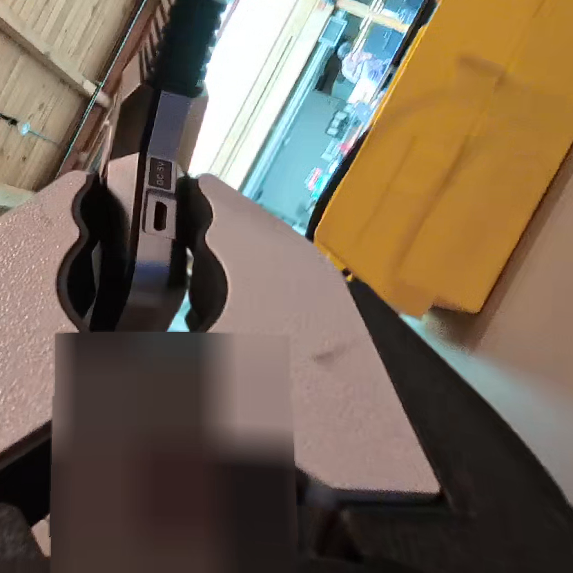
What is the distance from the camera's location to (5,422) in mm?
66

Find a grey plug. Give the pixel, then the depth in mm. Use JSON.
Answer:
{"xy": [175, 120], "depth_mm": 115}

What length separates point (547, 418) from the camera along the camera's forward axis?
0.25 metres

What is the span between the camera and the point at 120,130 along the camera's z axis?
0.381 ft

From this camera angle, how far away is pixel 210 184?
0.389ft

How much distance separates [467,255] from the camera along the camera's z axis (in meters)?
0.36

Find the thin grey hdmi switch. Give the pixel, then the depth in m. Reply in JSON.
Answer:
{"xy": [157, 213], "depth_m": 0.114}
